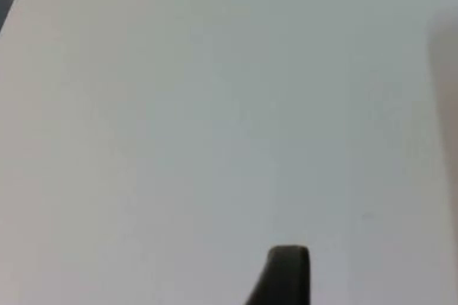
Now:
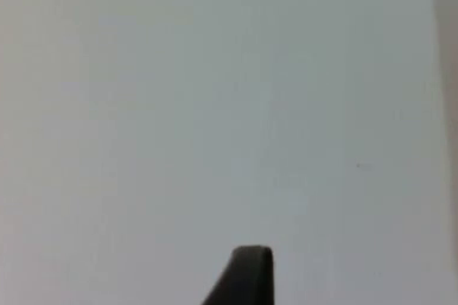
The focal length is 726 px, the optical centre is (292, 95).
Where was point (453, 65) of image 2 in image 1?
[450, 114]
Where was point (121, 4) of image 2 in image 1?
[134, 68]
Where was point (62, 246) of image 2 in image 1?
[87, 303]
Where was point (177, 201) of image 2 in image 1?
[194, 255]
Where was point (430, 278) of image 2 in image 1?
out of view
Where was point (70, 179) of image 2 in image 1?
[92, 238]
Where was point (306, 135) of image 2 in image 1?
[314, 187]
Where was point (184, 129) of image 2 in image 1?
[198, 186]
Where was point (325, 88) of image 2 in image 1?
[330, 140]
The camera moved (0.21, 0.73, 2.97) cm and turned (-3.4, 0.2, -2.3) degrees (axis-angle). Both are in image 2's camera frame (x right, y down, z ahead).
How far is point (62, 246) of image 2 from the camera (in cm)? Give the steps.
Match in image 1: (87, 303)
Lens distortion: small
Corrected for the turn = (87, 303) rotated by (3.4, -0.2, 2.3) degrees = (80, 249)
Disparity in x = 80 − 62 = 18 px
Pixels from centre = 80 − 292 = -212 px
Depth = (focal length × move right − pixels from centre × move ahead) ÷ disparity = (726 × 0.21 − (-212) × 2.97) ÷ 18 = (152.46 − (-629.64)) ÷ 18 = 782.1 ÷ 18 = 43.5 cm
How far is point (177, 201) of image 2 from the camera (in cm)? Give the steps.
Match in image 1: (194, 255)
Lens distortion: small
Corrected for the turn = (194, 255) rotated by (3.4, -0.2, 2.3) degrees = (187, 206)
Disparity in x = 187 − 177 = 10 px
Pixels from centre = 187 − 292 = -105 px
Depth = (focal length × move right − pixels from centre × move ahead) ÷ disparity = (726 × 0.21 − (-105) × 2.97) ÷ 10 = (152.46 − (-311.85)) ÷ 10 = 464.31 ÷ 10 = 46.4 cm
